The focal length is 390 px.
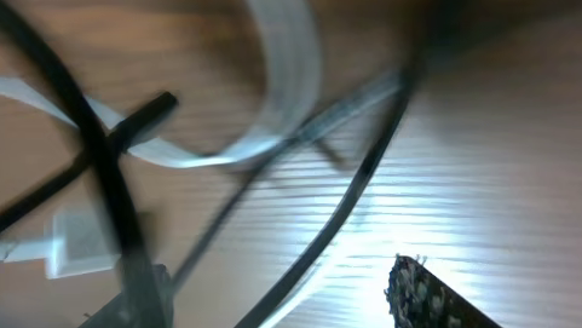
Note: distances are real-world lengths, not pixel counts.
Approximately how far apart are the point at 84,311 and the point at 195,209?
0.370 ft

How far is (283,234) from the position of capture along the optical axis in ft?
0.526

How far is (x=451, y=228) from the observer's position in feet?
0.456

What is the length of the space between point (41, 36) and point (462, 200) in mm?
179

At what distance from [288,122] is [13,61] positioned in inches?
5.16

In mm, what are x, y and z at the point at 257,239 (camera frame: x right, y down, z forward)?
(-14, 31, 165)

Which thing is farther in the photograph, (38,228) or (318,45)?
(38,228)

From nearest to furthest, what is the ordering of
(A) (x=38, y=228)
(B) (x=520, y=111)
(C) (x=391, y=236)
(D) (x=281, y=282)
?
(B) (x=520, y=111) → (C) (x=391, y=236) → (D) (x=281, y=282) → (A) (x=38, y=228)

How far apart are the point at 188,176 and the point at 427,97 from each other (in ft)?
0.322

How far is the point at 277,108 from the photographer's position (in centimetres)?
14.2

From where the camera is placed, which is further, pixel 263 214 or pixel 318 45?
pixel 263 214

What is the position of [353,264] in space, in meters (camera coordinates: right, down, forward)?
(0.024, 0.039, 0.155)

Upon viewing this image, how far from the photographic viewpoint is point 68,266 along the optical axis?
21.1cm

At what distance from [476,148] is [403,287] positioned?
0.205ft

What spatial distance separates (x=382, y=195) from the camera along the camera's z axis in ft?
0.466

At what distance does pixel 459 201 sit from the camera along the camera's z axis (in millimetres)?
135

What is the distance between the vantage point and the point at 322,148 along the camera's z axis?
142 mm

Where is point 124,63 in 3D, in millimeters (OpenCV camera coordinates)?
(-67, -40, 154)

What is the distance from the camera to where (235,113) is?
0.147m

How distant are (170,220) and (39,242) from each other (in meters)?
0.093

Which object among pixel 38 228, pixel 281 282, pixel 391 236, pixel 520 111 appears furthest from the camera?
pixel 38 228

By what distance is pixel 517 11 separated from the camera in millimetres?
111
